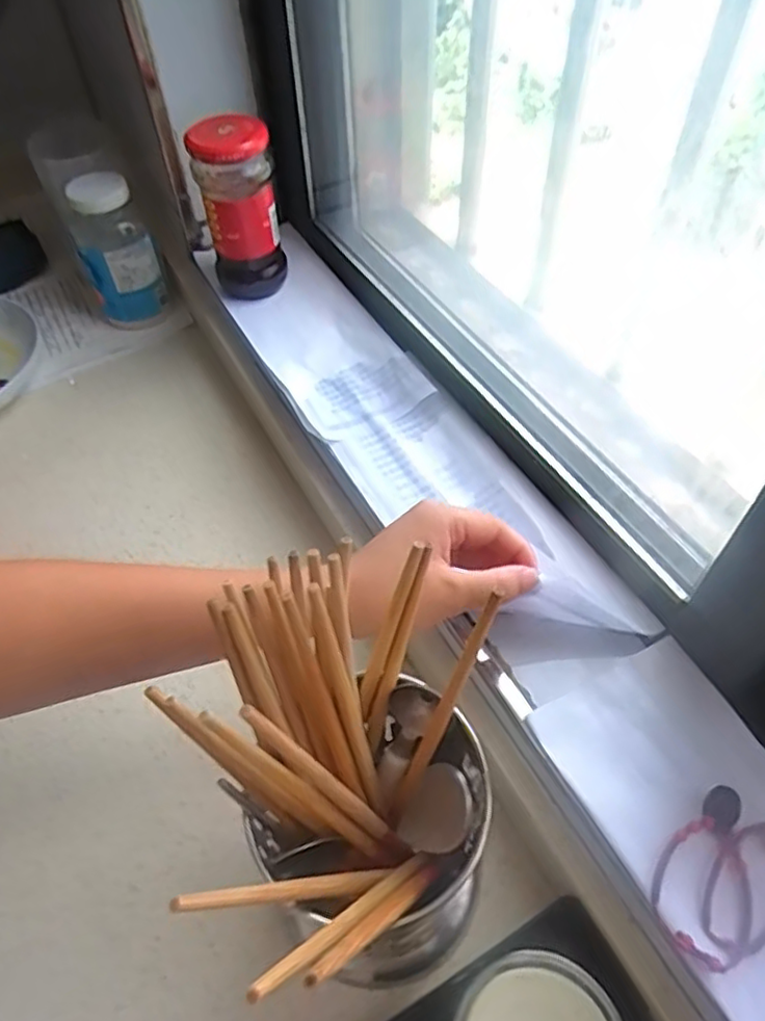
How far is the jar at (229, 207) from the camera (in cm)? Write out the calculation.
Edges: (219, 114), (266, 297)
Real span ≈ 16.5 cm
Apparent span = √((266 − 219)² + (297 − 114)²) = 189 px
Focal length ≈ 670 px
Distance = focal length × real span ÷ apparent span = 670 × 16.5 ÷ 189 = 58.5 cm
